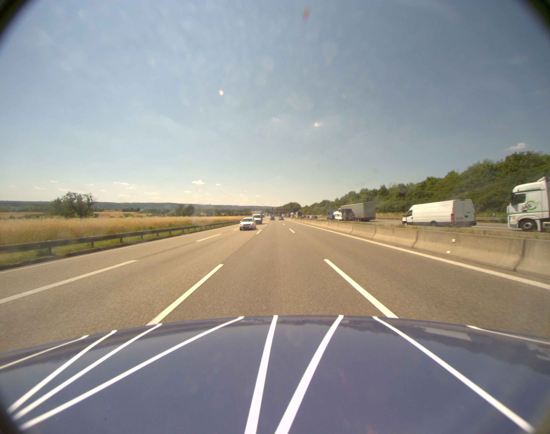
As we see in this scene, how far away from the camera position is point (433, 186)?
5050 centimetres

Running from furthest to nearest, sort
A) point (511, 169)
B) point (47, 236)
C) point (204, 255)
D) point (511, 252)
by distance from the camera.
1. point (511, 169)
2. point (47, 236)
3. point (204, 255)
4. point (511, 252)

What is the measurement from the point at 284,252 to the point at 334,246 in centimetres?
294

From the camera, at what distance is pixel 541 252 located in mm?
4389

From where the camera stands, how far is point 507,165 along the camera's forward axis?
37493mm

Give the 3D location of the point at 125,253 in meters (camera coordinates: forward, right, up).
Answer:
(10.28, -8.04, -1.83)

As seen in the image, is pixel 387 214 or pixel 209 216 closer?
pixel 209 216

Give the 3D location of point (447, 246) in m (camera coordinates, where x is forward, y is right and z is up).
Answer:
(6.72, 5.97, -0.96)

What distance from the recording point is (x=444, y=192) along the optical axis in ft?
140

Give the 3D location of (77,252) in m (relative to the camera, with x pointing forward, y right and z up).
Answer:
(9.84, -10.12, -1.70)

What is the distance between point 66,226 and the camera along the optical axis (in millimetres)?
12829

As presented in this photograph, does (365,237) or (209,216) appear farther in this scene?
(209,216)

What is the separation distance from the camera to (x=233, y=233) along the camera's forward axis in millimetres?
20319

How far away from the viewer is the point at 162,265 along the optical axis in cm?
726

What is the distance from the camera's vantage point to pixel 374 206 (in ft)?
131

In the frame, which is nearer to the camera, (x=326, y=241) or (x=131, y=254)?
(x=131, y=254)

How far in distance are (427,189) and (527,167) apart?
60.2ft

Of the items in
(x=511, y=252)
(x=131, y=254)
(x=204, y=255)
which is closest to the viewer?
(x=511, y=252)

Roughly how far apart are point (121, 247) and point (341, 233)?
1591cm

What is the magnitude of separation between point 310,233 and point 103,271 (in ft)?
47.1

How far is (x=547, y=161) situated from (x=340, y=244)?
48014 mm

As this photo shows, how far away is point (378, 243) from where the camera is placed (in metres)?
10.8

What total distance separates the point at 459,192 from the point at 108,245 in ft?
189
